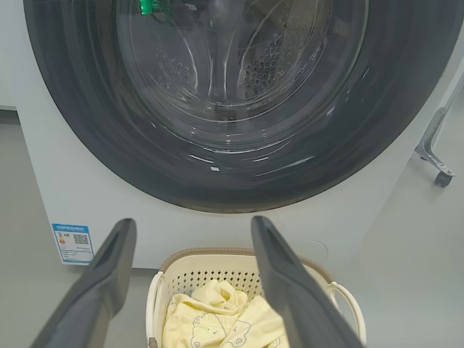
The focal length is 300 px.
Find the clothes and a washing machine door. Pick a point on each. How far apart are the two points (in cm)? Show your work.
Clothes: at (217, 330), depth ≈ 45.2 cm
Washing machine door: at (73, 84), depth ≈ 35.0 cm
Gap across the image ≈ 39.2 cm
Depth gap = 45.2 − 35.0 = 10.2 cm
Straight-line distance = √(gap across the image² + depth gap²) = √(39.2² + 10.2²) = 40.5 cm
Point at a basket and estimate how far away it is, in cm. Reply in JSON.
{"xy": [187, 261], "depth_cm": 48.7}
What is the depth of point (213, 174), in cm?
41.8
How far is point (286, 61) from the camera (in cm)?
39.8
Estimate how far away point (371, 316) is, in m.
0.56
